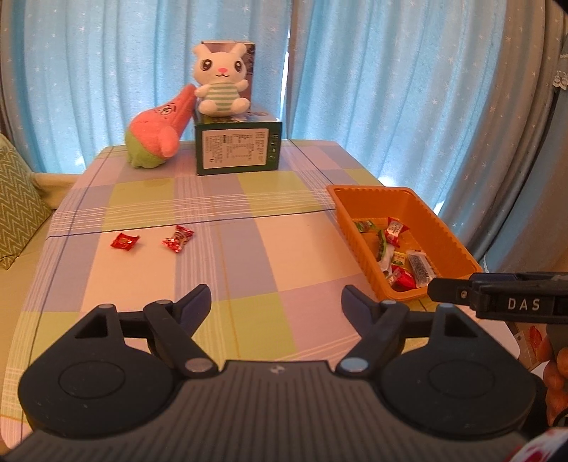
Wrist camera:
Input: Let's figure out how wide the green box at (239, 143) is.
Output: 136 millimetres
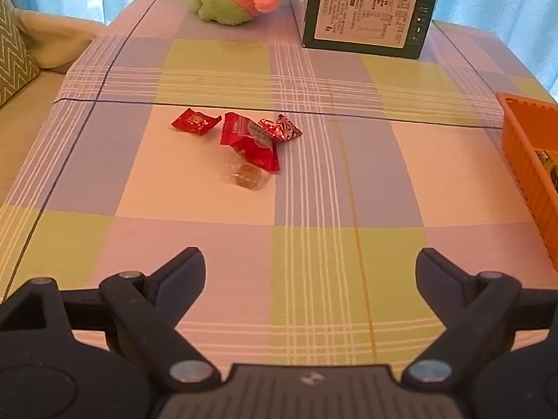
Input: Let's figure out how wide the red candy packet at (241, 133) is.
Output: 33 millimetres
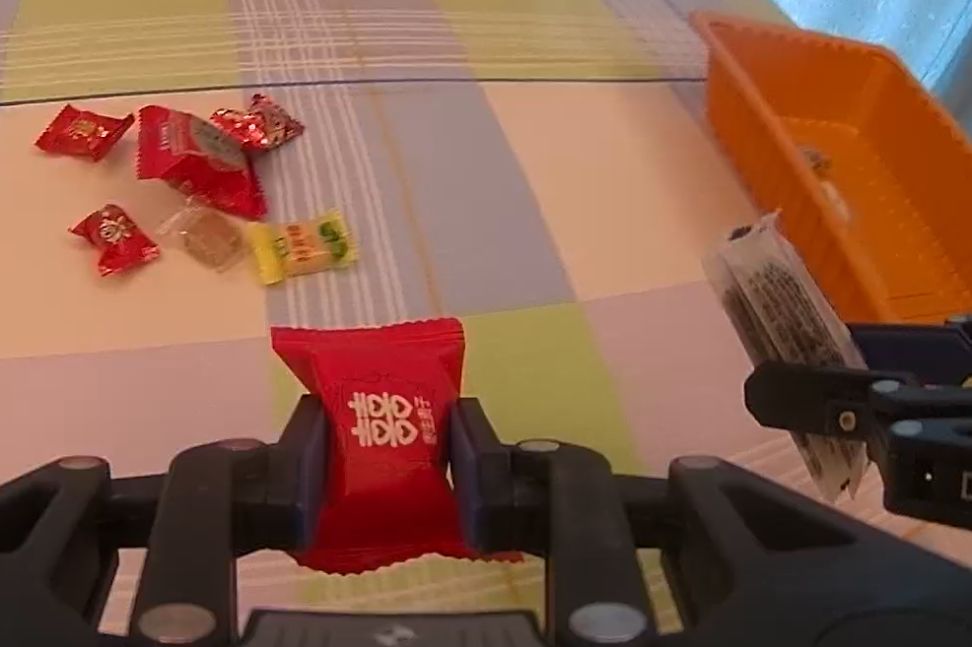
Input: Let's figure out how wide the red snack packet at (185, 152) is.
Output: 35 millimetres
